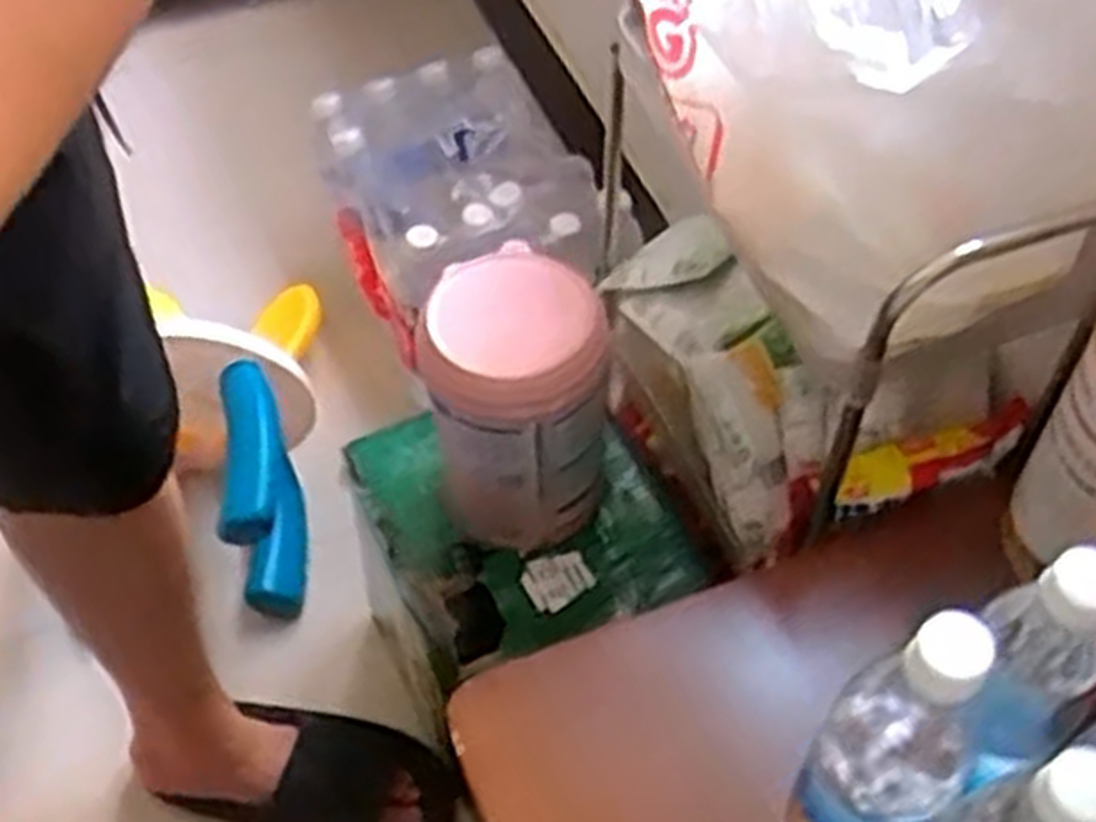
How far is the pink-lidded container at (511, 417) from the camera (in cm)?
94.6
